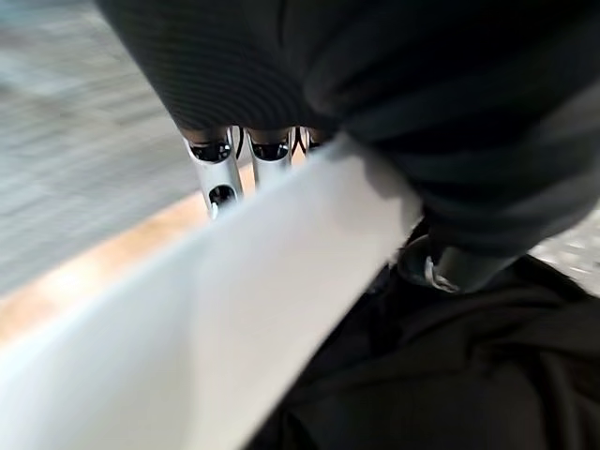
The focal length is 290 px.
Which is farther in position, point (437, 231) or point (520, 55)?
point (437, 231)

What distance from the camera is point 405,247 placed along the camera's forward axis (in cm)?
10.9

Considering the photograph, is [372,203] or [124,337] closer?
[124,337]

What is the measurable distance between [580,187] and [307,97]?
61 millimetres

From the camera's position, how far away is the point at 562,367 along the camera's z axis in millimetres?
120

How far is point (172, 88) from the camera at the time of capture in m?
0.071

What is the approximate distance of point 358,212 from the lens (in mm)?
77

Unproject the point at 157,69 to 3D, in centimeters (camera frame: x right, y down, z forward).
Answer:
(-3.3, -3.8, 6.6)

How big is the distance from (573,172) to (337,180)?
4.7 centimetres

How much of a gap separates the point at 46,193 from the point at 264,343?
1291 mm

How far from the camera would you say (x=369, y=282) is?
0.086 m

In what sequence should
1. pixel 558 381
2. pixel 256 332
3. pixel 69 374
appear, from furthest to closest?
1. pixel 558 381
2. pixel 256 332
3. pixel 69 374

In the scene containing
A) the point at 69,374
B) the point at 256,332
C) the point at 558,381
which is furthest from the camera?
the point at 558,381

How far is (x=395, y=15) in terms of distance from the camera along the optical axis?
0.142 feet

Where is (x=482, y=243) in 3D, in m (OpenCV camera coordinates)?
(0.047, 0.000, 0.078)

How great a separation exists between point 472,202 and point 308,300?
44 millimetres

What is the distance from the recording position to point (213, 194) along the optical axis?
0.386 ft

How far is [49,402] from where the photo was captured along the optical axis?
4.1 centimetres

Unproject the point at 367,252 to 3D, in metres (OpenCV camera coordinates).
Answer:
(0.017, 0.003, 0.079)

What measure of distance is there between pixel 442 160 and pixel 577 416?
0.131m

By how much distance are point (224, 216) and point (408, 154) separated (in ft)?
0.139

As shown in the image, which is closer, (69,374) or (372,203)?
(69,374)

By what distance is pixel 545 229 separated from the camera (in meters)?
0.071
